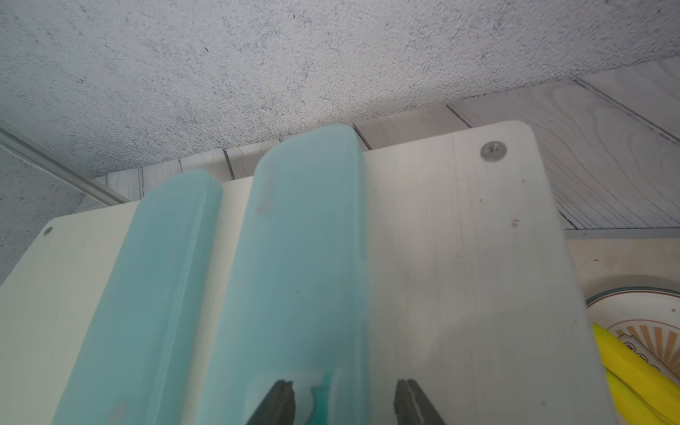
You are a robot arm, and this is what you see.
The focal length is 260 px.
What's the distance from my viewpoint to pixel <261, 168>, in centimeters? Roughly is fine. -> 17cm.
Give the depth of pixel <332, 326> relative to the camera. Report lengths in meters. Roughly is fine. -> 0.10m.
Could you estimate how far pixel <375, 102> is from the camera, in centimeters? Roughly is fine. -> 35cm.
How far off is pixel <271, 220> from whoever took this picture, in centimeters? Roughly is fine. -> 15cm.
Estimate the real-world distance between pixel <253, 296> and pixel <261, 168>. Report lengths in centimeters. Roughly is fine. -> 8cm.
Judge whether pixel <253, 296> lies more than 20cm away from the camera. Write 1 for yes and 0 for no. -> 0
